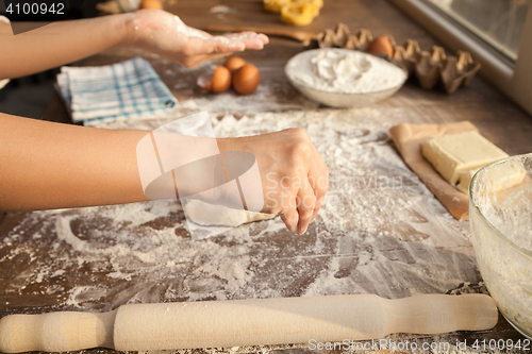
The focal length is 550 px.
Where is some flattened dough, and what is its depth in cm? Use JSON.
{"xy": [219, 215], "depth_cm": 64.0}
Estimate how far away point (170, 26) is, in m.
0.791
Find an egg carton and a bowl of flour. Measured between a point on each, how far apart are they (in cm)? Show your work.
Egg carton: pixel (409, 57), depth ≈ 92.5 cm
Bowl of flour: pixel (344, 77), depth ≈ 84.2 cm
Difference across the image ≈ 13.0 cm
Depth difference = 92.5 - 84.2 = 8.3 cm
Distance = √(difference across the image² + depth difference²) = √(13.0² + 8.3²) = 15.4 cm
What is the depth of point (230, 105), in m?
0.866
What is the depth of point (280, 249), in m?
0.619
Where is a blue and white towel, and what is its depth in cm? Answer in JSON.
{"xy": [113, 91], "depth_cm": 87.6}
